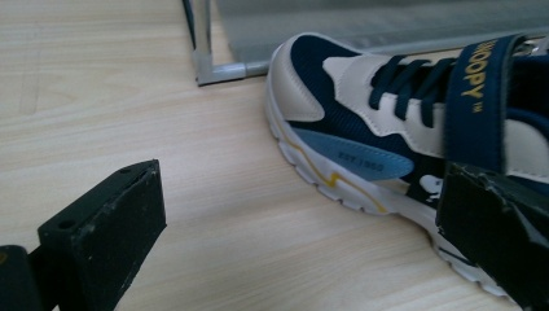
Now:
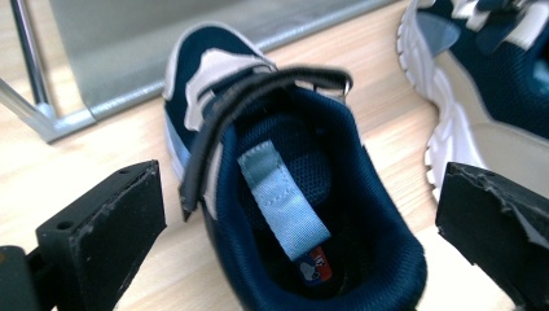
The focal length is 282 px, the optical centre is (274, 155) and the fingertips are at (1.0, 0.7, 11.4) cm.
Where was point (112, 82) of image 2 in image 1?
[262, 46]
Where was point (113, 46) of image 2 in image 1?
[262, 16]
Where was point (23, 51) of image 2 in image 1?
[186, 1]
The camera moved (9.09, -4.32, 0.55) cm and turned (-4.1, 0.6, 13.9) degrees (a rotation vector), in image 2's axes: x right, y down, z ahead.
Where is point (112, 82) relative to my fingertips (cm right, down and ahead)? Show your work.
Match in image 1: (262, 46)
Lens distortion: small
Without the rotation = (262, 46) rotated by (4.1, -0.6, -13.9) degrees = (230, 29)
Shift in x = 230 - 112 = 118 px
Pixels from centre = 230 - 274 = -44 px
Depth = (focal length * move right - pixels from centre * move ahead) / shift = (282 * 9.09 - (-44) * 0.55) / 118 = (2563.38 - (-24.2)) / 118 = 2587.58 / 118 = 21.9 cm
Right of the camera ~ -12.8 cm
Down from the camera ~ -5.8 cm
Offset = (right, down, depth) - fingertips = (-12.8, -5.8, 21.9) - (1.0, 0.7, 11.4) = (-13.8, -6.5, 10.5) cm
Between the fingers? no
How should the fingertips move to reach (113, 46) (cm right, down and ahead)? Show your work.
Match in image 1: (262, 16)
Lens distortion: small
Without the rotation = (262, 16) rotated by (4.1, -0.6, -13.9) degrees = (222, -2)
Shift in x = 222 - 113 = 109 px
Pixels from centre = 222 - 274 = -52 px
Depth = (focal length * move right - pixels from centre * move ahead) / shift = (282 * 9.09 - (-52) * 0.55) / 109 = (2563.38 - (-28.6)) / 109 = 2591.98 / 109 = 23.8 cm
Right of the camera ~ -13.8 cm
Down from the camera ~ -9.4 cm
Offset = (right, down, depth) - fingertips = (-13.8, -9.4, 23.8) - (1.0, 0.7, 11.4) = (-14.8, -10.1, 12.4) cm
Between the fingers? no
